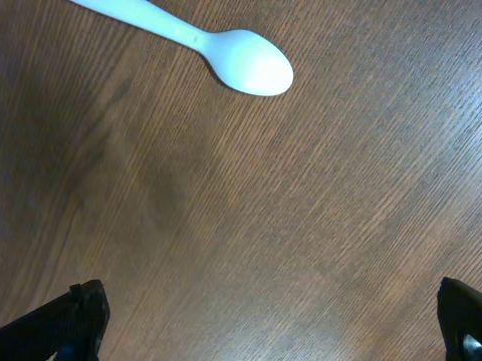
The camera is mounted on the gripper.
> A curtain drawn sideways across the camera's view hides the white spoon at pixel (x=250, y=64) sooner than the white handle at pixel (x=159, y=25). Was it drawn from the right or left?
[A] left [B] right
[B]
> Wiping the photo from its right edge toward its left edge, which gets reached sooner, the white spoon at pixel (x=250, y=64) or the white handle at pixel (x=159, y=25)?
[A] the white handle [B] the white spoon
[B]
